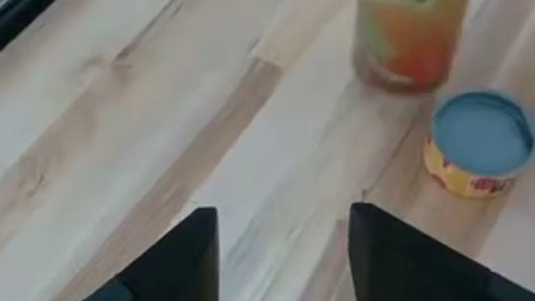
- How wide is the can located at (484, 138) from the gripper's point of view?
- 6.0 cm
